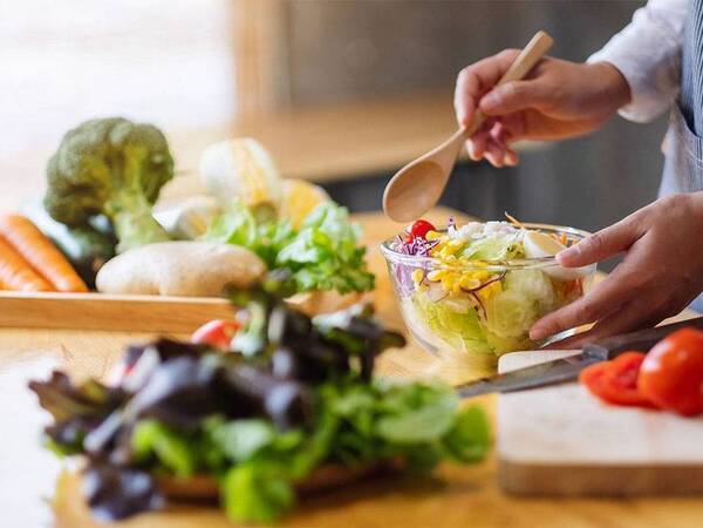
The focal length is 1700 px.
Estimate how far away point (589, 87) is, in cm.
155.3
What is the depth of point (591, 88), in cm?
155.4
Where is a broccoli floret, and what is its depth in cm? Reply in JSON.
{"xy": [110, 177], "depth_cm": 159.4}
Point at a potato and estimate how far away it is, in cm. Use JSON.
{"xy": [181, 269], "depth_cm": 148.9}
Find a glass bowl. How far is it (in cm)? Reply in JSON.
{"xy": [482, 297], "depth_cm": 127.7}
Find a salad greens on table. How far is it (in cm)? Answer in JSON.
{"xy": [256, 412], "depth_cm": 104.7}
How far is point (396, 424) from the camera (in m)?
1.044
